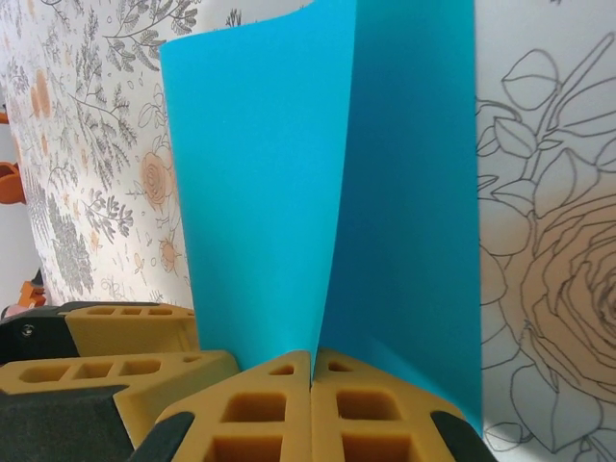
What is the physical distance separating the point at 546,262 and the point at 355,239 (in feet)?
0.140

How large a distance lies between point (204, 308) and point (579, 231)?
4.51 inches

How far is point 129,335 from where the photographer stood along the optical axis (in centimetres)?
15.3

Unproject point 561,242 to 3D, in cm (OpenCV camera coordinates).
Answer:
(4.5, 0.2, 6.7)

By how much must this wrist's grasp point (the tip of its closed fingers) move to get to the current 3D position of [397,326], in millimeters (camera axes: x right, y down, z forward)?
(21, -10, 1)

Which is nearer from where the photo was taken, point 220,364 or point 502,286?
point 502,286

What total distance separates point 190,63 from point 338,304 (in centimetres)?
9.5

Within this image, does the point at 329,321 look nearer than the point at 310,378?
No

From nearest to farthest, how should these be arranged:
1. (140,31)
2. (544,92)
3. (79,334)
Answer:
(544,92) → (79,334) → (140,31)

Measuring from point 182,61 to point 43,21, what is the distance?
0.236 m

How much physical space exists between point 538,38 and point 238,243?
93 millimetres

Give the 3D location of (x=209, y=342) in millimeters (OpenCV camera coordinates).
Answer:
(-36, 41, 137)

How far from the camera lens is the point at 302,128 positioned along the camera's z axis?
10.2cm

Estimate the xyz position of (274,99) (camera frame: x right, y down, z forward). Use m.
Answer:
(-0.010, -0.037, 0.107)

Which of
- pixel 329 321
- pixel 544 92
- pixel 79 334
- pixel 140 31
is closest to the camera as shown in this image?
pixel 544 92

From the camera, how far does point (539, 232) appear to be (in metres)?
0.070

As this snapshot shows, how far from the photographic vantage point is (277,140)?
0.355 feet

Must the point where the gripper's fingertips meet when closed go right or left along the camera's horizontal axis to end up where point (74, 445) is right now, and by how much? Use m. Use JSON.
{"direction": "left", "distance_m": 0.055}

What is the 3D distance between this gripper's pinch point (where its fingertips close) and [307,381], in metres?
0.020

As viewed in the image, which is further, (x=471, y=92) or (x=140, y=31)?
(x=140, y=31)

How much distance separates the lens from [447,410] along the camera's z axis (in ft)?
0.209

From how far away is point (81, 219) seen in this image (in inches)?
12.40

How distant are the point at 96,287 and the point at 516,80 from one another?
1.116ft

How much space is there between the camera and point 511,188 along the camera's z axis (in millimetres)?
72

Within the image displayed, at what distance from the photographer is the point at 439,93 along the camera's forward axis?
0.252 ft

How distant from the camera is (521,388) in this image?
7.8 cm

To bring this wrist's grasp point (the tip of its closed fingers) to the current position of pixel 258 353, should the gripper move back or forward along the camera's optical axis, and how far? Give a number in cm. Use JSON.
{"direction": "forward", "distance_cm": 2.8}
